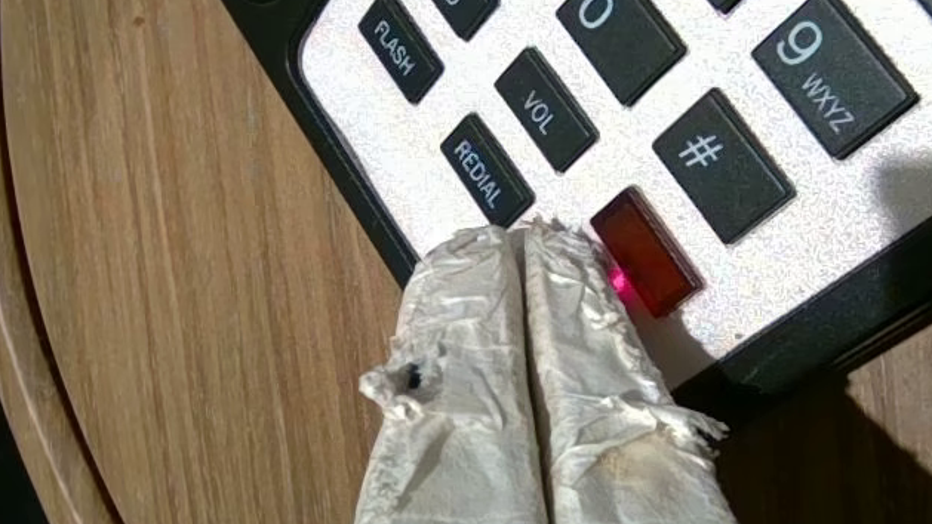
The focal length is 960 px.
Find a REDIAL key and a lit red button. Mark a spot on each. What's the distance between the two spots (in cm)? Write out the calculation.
REDIAL key: pixel (486, 168), depth ~ 12.8 cm
Lit red button: pixel (645, 250), depth ~ 11.5 cm
Offset across the image ~ 2.2 cm
Depth offset = 12.8 - 11.5 = 1.3 cm
Straight-line distance = sqrt(offset across the image**2 + depth offset**2) = sqrt(2.2**2 + 1.3**2) = 2.6 cm
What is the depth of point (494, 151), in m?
0.127
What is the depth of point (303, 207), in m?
0.198
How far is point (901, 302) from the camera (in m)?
0.096
